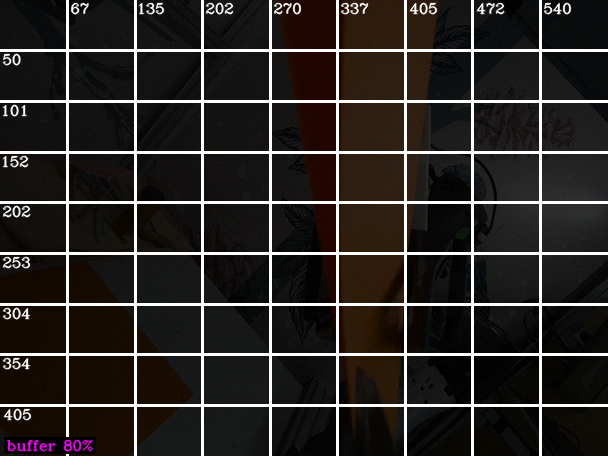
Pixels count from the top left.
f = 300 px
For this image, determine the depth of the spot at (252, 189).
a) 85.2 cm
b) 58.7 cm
a) 85.2 cm

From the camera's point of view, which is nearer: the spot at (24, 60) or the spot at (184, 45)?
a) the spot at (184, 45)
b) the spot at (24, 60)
b) the spot at (24, 60)

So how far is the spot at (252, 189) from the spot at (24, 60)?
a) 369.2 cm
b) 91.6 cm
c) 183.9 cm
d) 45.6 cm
d) 45.6 cm

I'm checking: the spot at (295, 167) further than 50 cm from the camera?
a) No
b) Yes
b) Yes

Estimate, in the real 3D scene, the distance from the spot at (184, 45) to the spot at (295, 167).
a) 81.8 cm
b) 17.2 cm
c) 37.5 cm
c) 37.5 cm

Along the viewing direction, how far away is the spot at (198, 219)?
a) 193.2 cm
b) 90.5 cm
b) 90.5 cm

